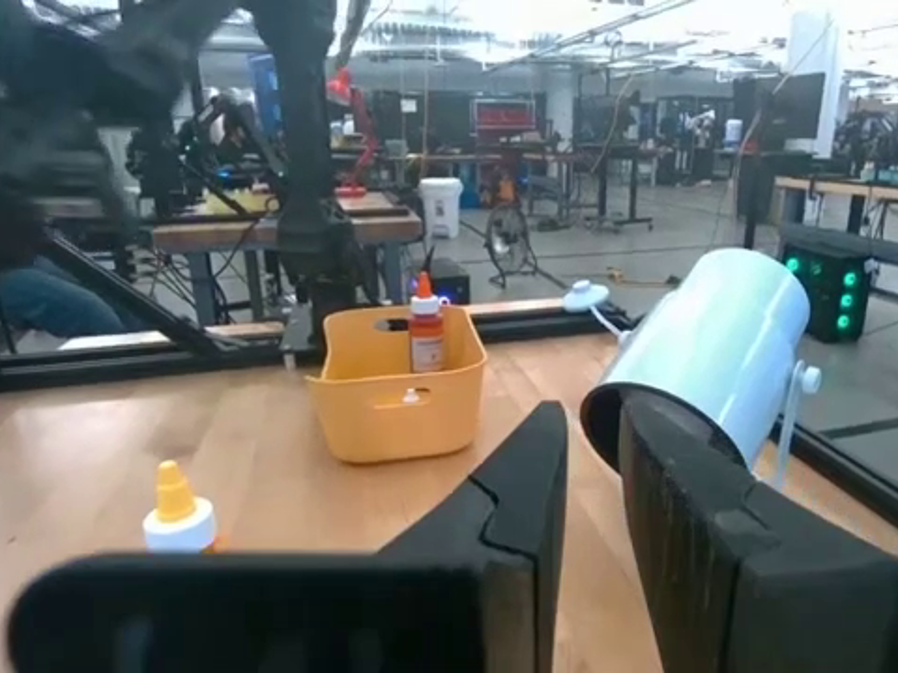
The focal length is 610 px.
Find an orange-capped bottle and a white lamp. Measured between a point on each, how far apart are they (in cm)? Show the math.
Orange-capped bottle: at (423, 301), depth ≈ 57.7 cm
White lamp: at (706, 356), depth ≈ 34.9 cm
Gap in the image plane ≈ 20.9 cm
Depth gap = 57.7 - 34.9 = 22.8 cm
Distance = √(gap in the image plane² + depth gap²) = √(20.9² + 22.8²) = 30.9 cm
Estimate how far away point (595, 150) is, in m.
4.558
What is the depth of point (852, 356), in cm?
286.2
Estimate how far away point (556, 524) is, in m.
0.073
